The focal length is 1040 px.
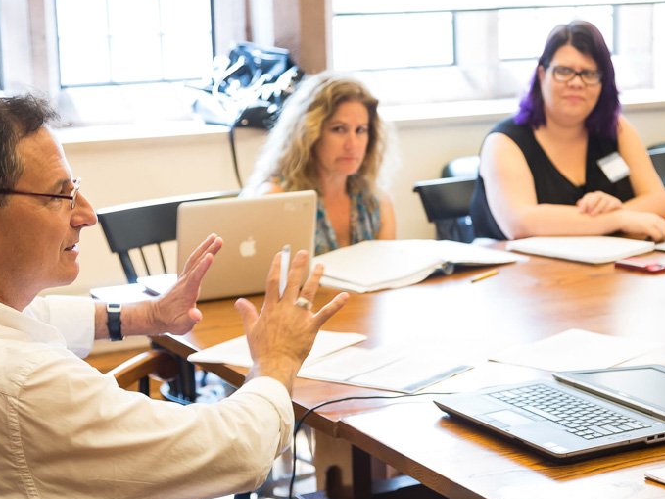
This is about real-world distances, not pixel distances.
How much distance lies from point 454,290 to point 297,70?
2.28 meters

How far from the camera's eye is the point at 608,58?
3.35 metres

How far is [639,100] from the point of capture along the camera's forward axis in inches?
219

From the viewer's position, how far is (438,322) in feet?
7.46

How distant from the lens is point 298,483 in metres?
3.15

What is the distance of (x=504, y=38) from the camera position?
572 cm

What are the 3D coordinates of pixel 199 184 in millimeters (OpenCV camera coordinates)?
(-587, -285, 4649)

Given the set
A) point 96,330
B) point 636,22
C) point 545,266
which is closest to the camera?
point 96,330

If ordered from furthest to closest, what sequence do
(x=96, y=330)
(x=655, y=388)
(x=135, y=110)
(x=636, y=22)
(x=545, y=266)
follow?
1. (x=636, y=22)
2. (x=135, y=110)
3. (x=545, y=266)
4. (x=96, y=330)
5. (x=655, y=388)

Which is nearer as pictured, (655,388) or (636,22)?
(655,388)

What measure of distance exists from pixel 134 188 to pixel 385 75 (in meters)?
1.60

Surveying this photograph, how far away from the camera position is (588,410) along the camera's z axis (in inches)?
62.6

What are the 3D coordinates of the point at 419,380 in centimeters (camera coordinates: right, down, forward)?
(16, 23, 184)

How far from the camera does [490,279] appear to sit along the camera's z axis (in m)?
2.67

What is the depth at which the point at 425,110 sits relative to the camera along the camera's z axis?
5295 millimetres

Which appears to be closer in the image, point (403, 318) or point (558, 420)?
point (558, 420)

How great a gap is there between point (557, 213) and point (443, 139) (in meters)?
2.03

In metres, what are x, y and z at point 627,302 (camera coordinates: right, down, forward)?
(0.68, 0.12, 2.37)

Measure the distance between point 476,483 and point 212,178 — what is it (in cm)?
340

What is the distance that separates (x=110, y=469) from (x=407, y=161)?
12.9 feet

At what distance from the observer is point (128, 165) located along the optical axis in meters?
4.52

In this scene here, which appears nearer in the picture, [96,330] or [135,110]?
[96,330]

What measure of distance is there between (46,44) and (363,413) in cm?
360
